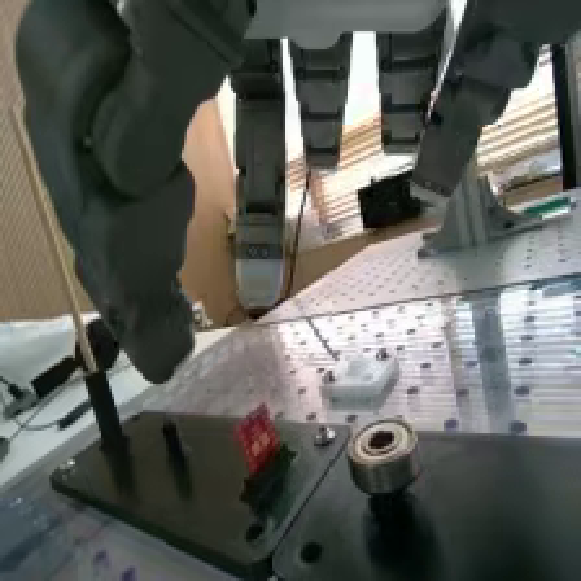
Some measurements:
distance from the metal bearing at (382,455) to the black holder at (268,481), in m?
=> 0.06 m
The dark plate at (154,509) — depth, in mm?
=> 159 mm
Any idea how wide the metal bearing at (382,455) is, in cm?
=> 2 cm
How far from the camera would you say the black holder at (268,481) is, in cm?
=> 15 cm
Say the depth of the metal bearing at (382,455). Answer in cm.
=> 11 cm
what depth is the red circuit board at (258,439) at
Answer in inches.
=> 6 in
